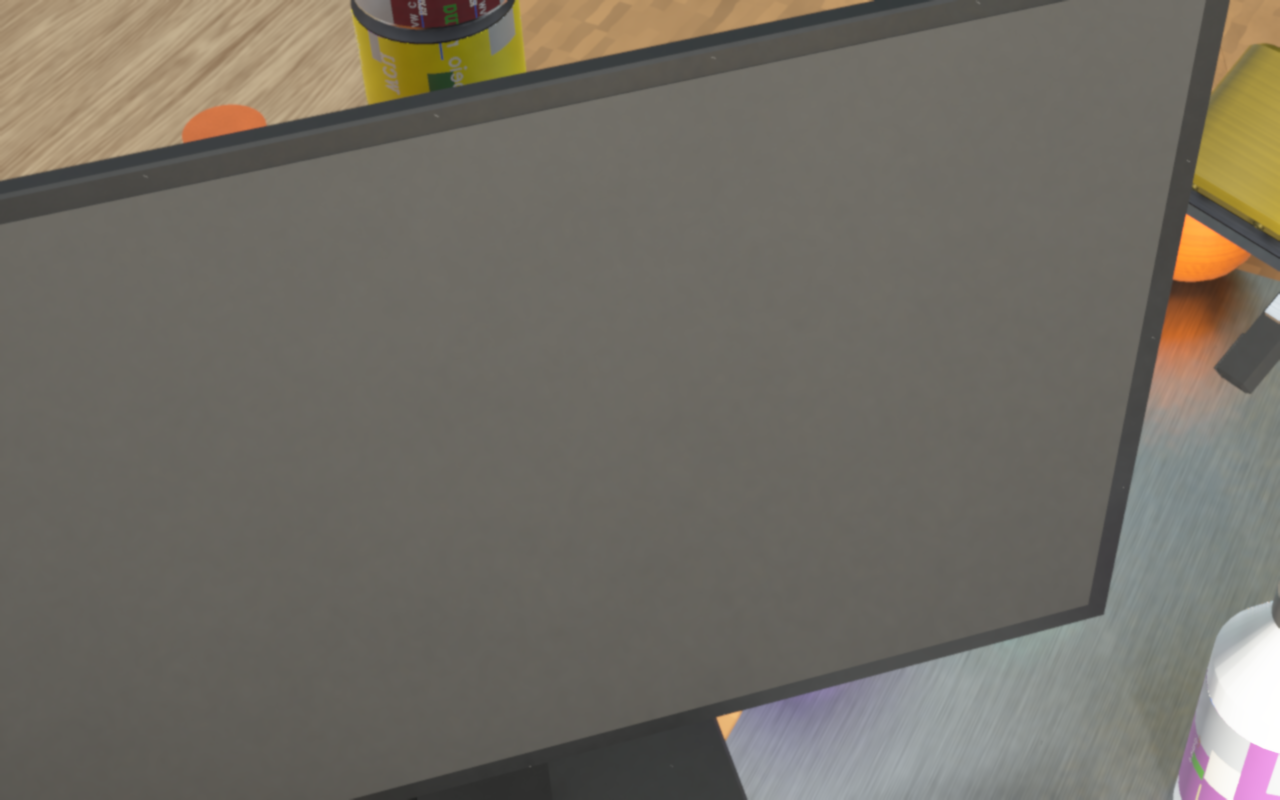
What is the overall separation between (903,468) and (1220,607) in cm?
27.3

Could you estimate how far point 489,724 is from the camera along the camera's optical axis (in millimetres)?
774

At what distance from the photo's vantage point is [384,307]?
61.0cm

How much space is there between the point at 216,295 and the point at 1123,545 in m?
0.526

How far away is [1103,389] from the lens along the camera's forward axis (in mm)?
736

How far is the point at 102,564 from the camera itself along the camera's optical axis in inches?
25.70

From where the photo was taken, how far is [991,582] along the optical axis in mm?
803

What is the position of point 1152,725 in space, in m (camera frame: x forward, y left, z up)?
(0.889, -0.228, -0.145)

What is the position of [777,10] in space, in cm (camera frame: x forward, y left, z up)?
(127.6, -8.8, 24.9)

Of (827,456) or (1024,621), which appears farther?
(1024,621)

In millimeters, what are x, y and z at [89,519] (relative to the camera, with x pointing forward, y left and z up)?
(637, 175, -38)

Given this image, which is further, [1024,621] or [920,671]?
[920,671]

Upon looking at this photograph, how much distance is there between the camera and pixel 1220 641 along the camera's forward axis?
789 mm

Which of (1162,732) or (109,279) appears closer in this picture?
(109,279)

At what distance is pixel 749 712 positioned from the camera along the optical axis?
90.3cm

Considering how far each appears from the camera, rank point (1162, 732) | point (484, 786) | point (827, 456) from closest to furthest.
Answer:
point (827, 456) → point (484, 786) → point (1162, 732)

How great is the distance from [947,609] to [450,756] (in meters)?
0.207

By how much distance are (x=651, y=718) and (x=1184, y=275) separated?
430 mm

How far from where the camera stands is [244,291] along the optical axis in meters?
0.590

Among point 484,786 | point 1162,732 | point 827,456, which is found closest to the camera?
point 827,456

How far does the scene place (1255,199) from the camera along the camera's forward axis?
77.4 cm

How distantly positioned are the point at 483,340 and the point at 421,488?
0.220ft

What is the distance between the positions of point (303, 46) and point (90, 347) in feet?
7.593
